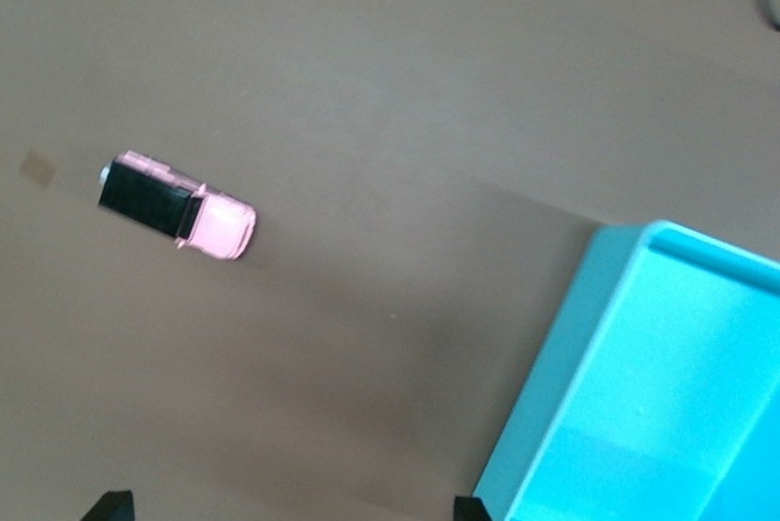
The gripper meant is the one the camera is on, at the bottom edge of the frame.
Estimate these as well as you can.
(1) Is the gripper currently to the right of the jeep at (180, 208), so that it must move left? Reply YES or NO.
Solution: YES
(2) After a 18 cm push forward along its pointing axis, is the end effector still shy of the jeep at (180, 208)? Reply YES or NO.
Solution: YES
(3) My camera shows the jeep at (180, 208); should I move up or down in this frame to point straight at it? Answer in a sentence.
Solution: In the camera picture, the vertical way to aim at the jeep at (180, 208) is up.
